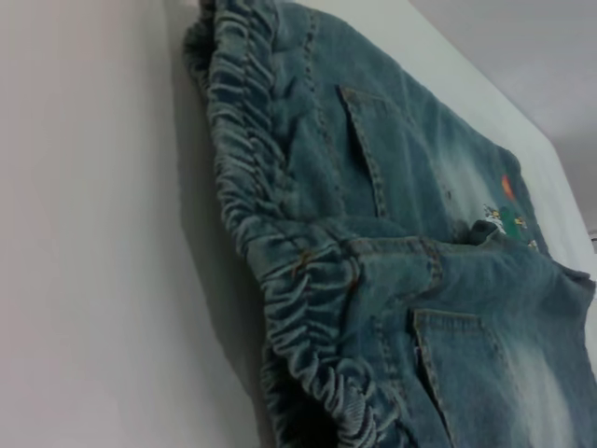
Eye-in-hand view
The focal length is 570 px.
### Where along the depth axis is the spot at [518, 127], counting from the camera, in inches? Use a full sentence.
The spot at [518, 127] is at a depth of 30.8 in.

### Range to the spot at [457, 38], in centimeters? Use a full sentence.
Seen from the camera, the spot at [457, 38] lies at a depth of 64.7 cm.

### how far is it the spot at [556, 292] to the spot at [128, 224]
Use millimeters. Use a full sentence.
The estimated distance from the spot at [128, 224] to the spot at [556, 292] is 428 mm.

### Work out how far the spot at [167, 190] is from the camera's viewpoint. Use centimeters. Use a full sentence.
The estimated depth of the spot at [167, 190] from the camera is 22.4 cm.

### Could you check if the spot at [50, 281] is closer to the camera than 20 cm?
yes

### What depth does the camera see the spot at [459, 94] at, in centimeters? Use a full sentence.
Along the camera's viewing axis, the spot at [459, 94] is 60.8 cm out.

